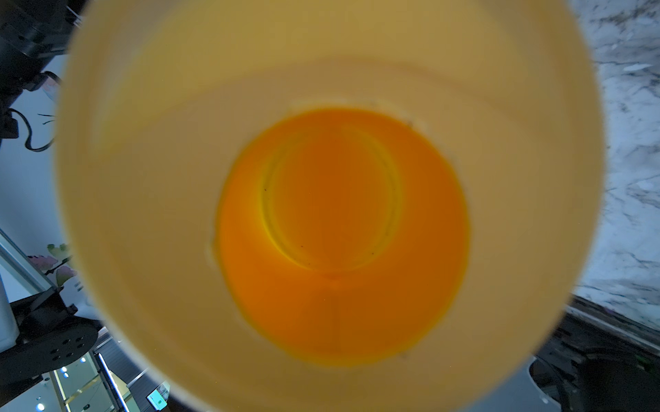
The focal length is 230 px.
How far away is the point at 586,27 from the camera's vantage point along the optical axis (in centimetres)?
16.6

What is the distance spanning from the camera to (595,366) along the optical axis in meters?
0.239

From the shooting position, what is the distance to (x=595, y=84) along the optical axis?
171 mm

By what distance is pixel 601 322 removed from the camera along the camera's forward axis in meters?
0.237

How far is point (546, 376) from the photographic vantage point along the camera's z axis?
29.1cm

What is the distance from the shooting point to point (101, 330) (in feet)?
1.128

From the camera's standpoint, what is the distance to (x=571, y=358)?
25.6 cm

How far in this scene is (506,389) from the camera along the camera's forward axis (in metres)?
0.337
